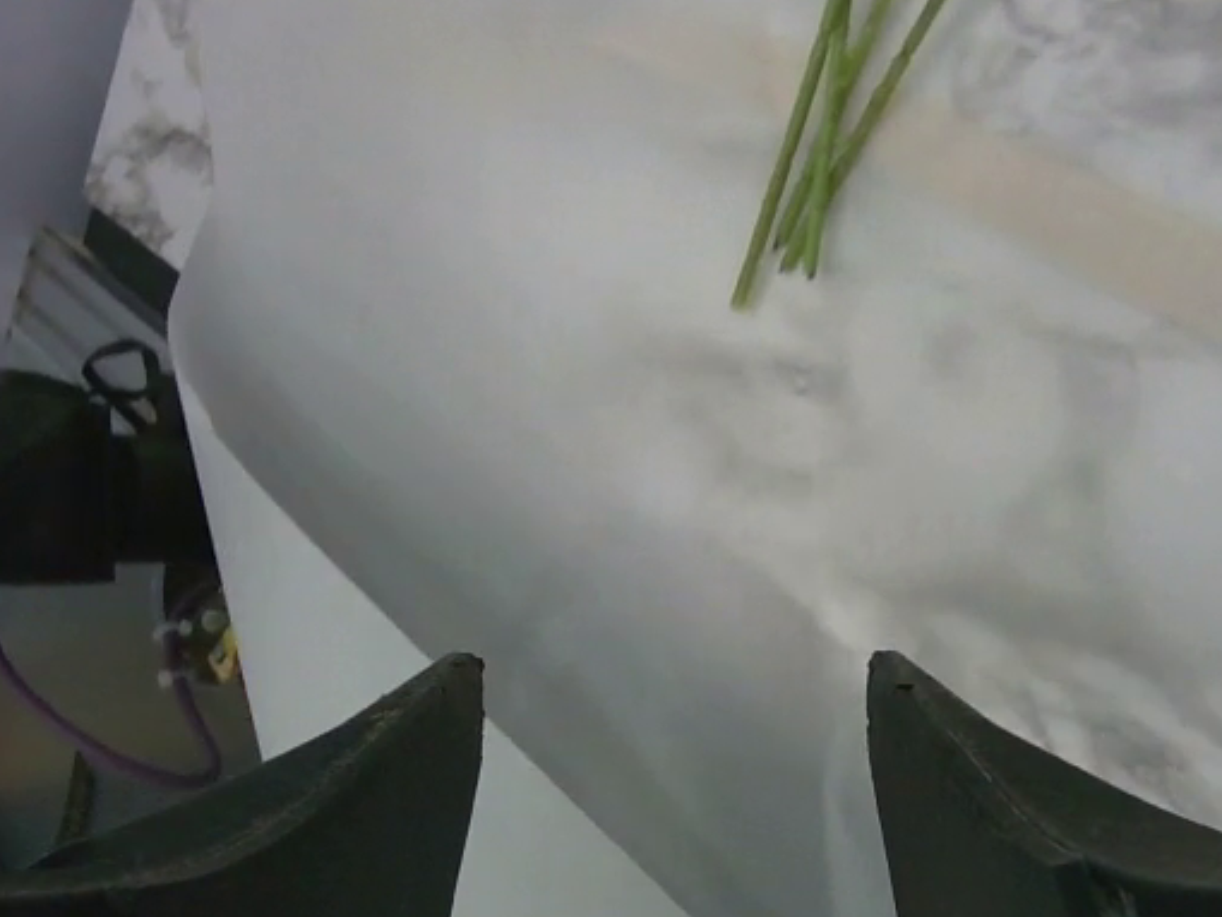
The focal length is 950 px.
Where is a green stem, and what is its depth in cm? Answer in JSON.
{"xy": [759, 246], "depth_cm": 33.1}
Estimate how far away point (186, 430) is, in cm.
45.5
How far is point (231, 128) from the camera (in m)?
0.502
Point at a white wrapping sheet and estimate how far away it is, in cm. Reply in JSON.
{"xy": [1031, 466], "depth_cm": 28.3}
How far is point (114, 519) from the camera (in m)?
0.403
